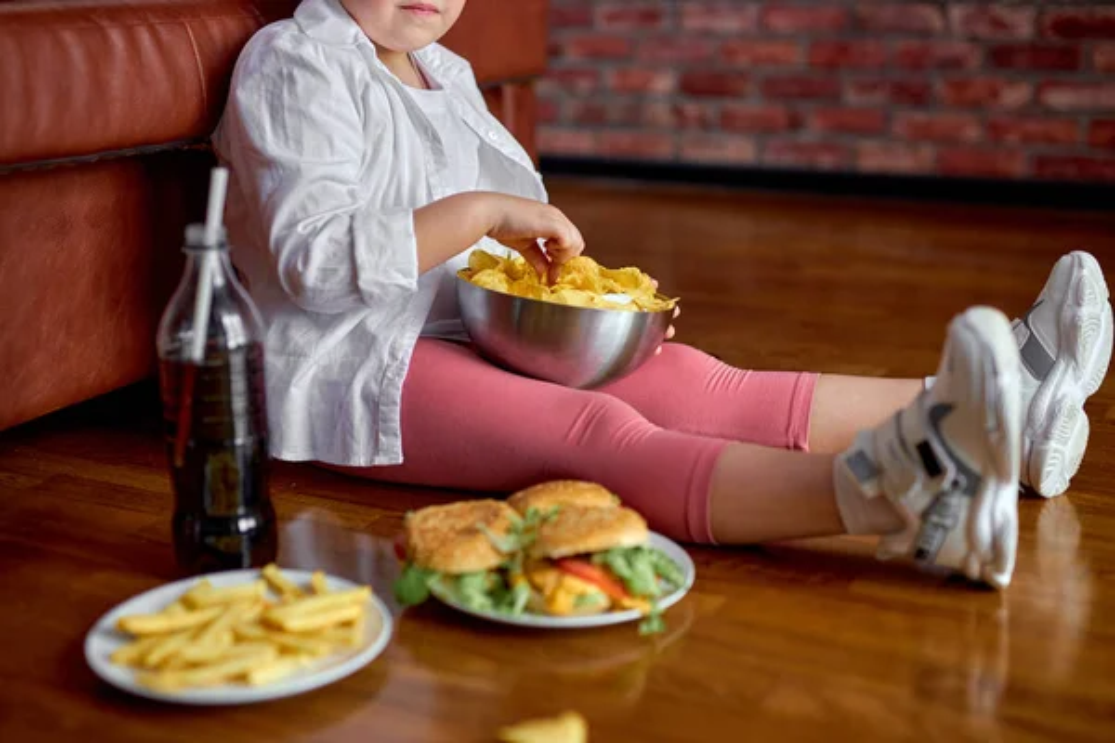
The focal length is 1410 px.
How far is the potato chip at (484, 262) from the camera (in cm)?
151.4
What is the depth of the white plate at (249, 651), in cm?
106.2
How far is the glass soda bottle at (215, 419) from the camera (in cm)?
120.0
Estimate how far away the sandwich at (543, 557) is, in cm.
115.2
